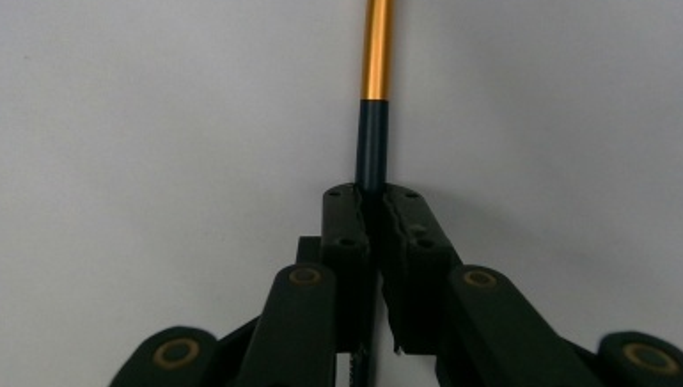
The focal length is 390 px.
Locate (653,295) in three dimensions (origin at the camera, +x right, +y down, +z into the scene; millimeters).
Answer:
(86, 28, 109)

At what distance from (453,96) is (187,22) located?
0.251 feet

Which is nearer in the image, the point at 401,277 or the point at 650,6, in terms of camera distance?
the point at 401,277

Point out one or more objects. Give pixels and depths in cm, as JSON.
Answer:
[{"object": "black shaft", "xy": [373, 151], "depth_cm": 9.8}]

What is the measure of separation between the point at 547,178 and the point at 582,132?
0.049ft

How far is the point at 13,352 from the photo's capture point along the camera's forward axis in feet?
0.41

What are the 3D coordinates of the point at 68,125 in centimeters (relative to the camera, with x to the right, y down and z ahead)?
(-8.2, -2.1, 11.2)

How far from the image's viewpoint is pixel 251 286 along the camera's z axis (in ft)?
0.38

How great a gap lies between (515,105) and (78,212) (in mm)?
131

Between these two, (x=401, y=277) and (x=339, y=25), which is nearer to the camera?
(x=401, y=277)

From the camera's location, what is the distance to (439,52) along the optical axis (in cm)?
10.3

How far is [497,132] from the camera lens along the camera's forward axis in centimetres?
10.5

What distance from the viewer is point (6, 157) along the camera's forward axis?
0.12 meters

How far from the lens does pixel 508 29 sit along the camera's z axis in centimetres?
10.1

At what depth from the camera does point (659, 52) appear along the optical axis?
0.10 metres

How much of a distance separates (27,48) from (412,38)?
11.2cm

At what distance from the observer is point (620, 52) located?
0.10 metres

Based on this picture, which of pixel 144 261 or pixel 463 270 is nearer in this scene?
pixel 463 270
